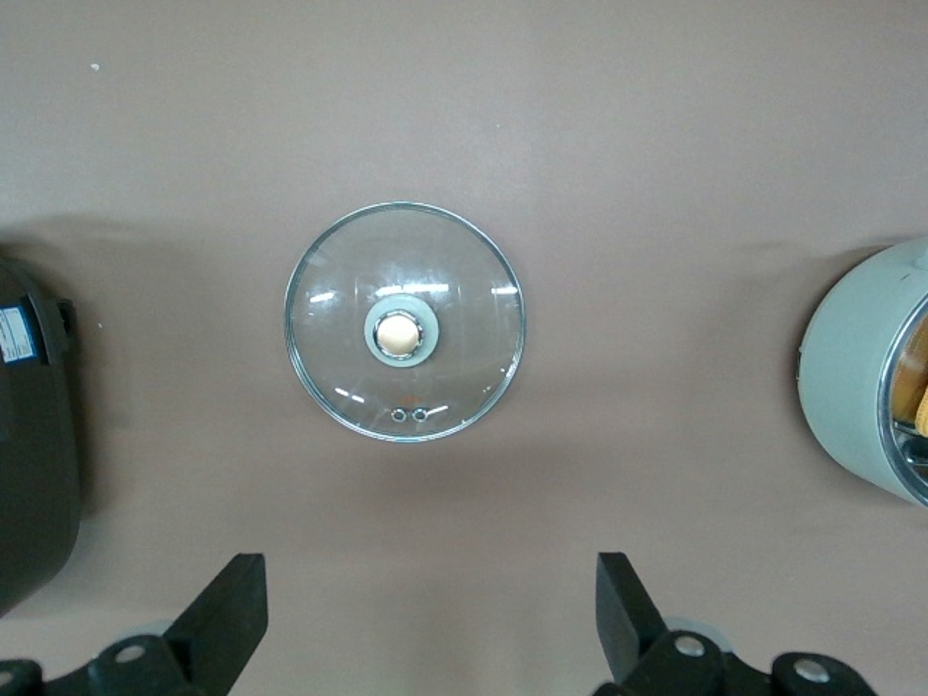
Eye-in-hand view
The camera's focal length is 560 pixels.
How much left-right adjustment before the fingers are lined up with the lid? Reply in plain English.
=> Maybe 49 mm to the left.
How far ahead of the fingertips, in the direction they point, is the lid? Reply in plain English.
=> Around 354 mm forward.
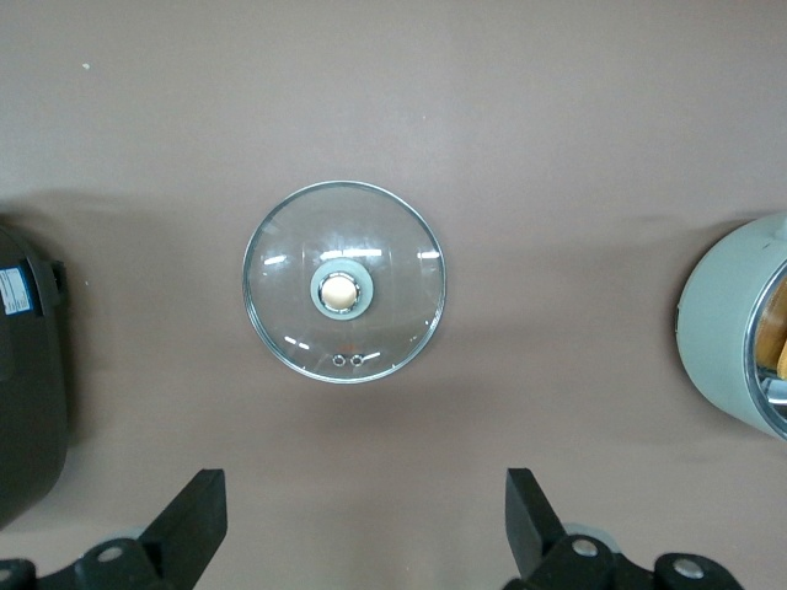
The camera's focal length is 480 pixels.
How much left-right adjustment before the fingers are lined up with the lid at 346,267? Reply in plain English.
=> Maybe 47 mm to the left.
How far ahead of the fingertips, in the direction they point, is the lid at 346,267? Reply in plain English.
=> Around 371 mm forward.
